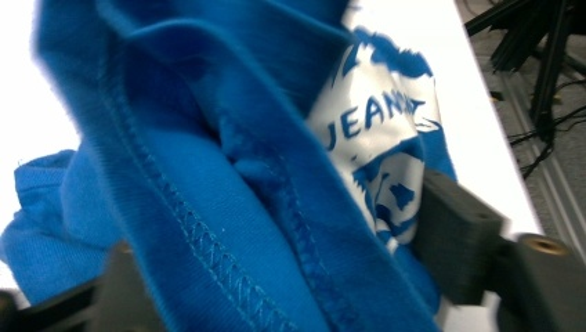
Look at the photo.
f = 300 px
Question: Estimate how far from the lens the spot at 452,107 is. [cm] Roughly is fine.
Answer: Around 17 centimeters

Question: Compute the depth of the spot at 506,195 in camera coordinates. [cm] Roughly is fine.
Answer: Around 14 centimeters

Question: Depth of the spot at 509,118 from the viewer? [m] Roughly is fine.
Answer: Around 0.96 meters

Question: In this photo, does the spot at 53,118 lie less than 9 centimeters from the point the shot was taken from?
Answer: No

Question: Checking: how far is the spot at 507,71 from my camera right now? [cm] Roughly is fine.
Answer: Around 109 centimeters

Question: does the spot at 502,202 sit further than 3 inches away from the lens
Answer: Yes

